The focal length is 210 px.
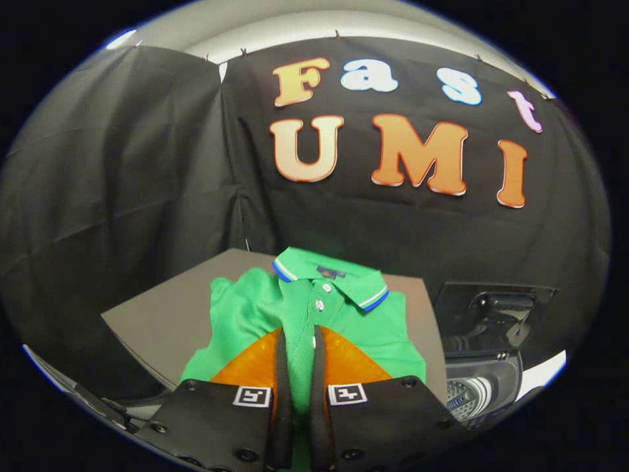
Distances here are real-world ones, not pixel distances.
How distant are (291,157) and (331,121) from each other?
23.9 cm

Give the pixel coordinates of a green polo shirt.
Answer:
(347, 328)

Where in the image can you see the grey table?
(157, 320)

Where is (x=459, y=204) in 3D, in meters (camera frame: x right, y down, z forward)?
(0.566, -0.143, 0.665)

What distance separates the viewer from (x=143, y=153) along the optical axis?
465 mm

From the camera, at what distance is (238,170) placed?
0.855m

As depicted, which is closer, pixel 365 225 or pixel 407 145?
pixel 407 145

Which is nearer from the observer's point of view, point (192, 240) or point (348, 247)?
point (192, 240)

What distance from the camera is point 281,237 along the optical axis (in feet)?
3.183

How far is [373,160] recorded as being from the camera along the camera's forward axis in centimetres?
72.0

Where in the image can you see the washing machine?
(482, 387)

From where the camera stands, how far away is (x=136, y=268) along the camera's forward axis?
1.730 ft

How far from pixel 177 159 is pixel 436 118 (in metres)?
0.998

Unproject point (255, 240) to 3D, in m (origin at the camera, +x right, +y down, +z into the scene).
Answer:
(-0.275, 0.026, 0.967)

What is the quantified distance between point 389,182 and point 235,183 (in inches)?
26.10

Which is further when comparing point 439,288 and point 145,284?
point 439,288

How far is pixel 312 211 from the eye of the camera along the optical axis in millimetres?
870

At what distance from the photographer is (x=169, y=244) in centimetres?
64.8

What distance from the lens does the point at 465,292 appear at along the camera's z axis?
75.4 centimetres

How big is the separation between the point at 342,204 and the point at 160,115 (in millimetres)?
814
